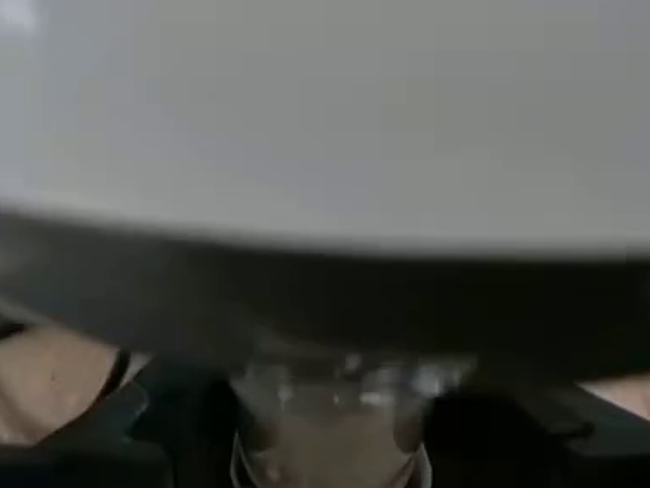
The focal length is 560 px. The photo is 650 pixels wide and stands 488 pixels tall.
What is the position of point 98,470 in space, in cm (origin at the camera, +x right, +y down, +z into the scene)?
(-2.1, 2.1, 5.0)

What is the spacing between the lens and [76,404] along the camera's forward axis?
195 millimetres

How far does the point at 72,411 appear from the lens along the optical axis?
19.2 cm

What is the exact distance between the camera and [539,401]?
7.1 cm

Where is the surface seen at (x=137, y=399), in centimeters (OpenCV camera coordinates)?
(-2.4, 2.0, 7.0)

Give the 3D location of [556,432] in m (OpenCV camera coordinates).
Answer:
(0.025, 0.020, 0.063)

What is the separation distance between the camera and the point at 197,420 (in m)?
0.077

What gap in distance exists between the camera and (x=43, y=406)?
193 millimetres

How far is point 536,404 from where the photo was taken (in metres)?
0.070

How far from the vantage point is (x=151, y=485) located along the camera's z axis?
0.197 feet

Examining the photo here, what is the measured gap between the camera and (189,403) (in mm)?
74

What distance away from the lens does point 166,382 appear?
0.076 metres
